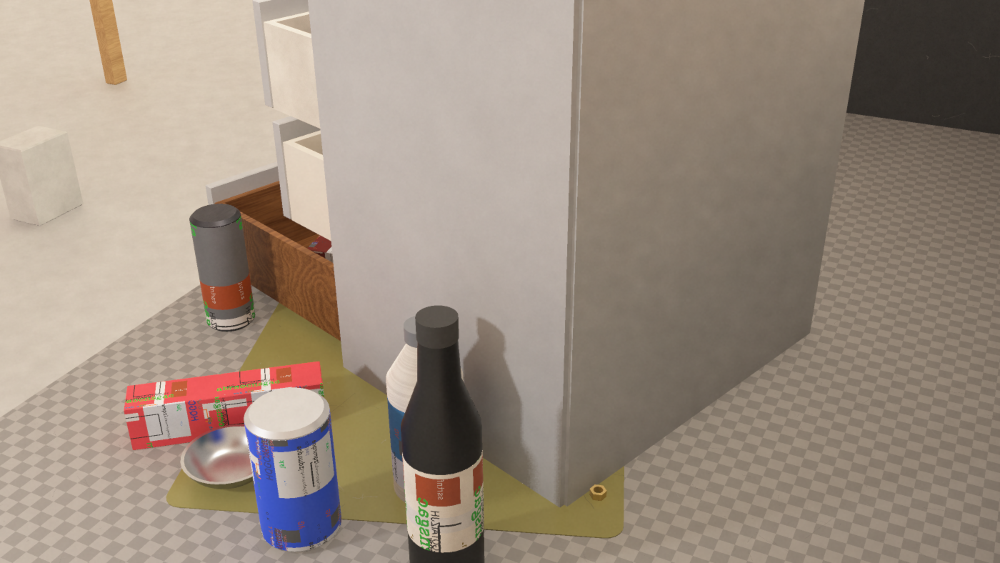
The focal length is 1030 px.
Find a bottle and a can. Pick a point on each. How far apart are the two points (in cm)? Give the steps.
Bottle: at (442, 450), depth ≈ 73.7 cm
Can: at (293, 469), depth ≈ 79.4 cm
Offset in the image plane ≈ 12.0 cm
Depth offset = 79.4 - 73.7 = 5.7 cm
Total distance = √(offset in the image plane² + depth offset²) = √(12.0² + 5.7²) = 13.3 cm
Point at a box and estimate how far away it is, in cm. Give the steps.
Location: (206, 402)
Opposite edges: (220, 373), (227, 424)
Apparent span = √((227 - 220)² + (424 - 373)²) = 51 px
Actual span ≈ 4.9 cm
Distance = focal length × actual span / apparent span = 1030 × 4.9 / 51 = 99.0 cm
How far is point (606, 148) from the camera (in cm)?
74.9
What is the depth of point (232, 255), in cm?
109.5
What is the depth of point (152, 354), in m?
1.099
